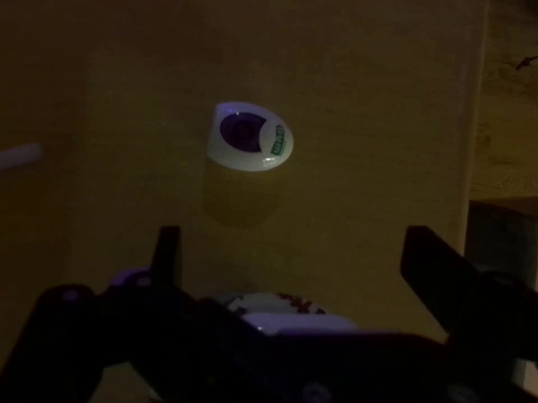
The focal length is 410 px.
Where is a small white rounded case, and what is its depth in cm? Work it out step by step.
Pixel: (251, 135)
Edges: (211, 130), (292, 146)
Span in pixels = sqrt((292 - 211)**2 + (146 - 130)**2) = 83 px
Physical span ~ 5.1 cm
Depth = focal length * physical span / span in pixels = 410 * 5.1 / 83 = 25.2 cm
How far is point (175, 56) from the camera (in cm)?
25.5
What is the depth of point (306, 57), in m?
0.266
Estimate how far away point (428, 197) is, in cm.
26.9
